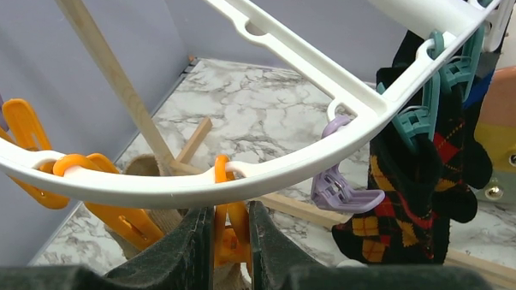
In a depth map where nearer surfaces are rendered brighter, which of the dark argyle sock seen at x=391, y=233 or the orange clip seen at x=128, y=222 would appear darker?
the dark argyle sock
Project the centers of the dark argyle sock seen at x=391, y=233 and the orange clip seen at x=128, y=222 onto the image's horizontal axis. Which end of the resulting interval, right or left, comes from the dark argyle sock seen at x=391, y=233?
right
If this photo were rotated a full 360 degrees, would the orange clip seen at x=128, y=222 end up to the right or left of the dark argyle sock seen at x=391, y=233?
left
